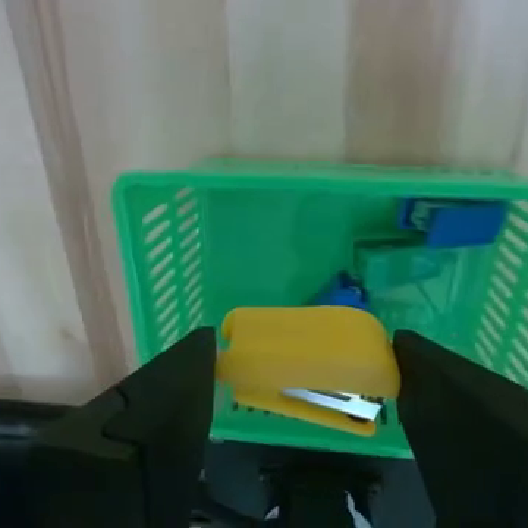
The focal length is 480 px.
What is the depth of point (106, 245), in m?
0.221
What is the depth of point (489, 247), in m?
0.195
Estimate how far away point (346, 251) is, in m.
0.206
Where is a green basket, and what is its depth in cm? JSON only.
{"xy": [238, 228], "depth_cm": 20.8}
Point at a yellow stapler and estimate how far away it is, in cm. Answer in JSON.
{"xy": [307, 346], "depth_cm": 9.1}
